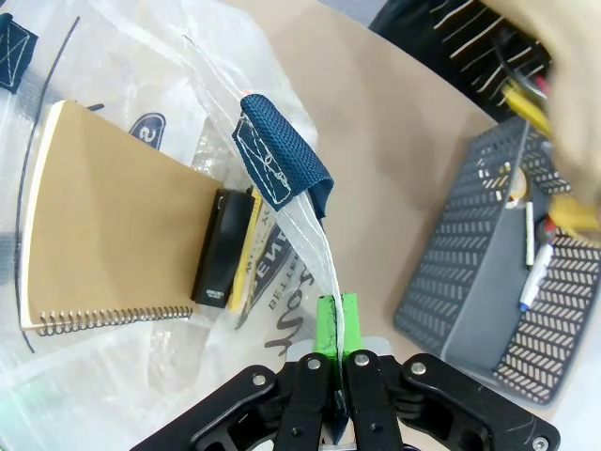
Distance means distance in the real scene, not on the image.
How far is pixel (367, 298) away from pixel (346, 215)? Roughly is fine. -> About 9 cm.
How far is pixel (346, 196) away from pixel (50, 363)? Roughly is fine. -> About 41 cm.
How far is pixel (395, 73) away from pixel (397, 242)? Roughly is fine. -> About 21 cm.
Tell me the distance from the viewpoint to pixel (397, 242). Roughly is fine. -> About 38 cm.
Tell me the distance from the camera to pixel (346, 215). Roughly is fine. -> About 37 cm.
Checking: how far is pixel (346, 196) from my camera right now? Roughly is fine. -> About 37 cm.
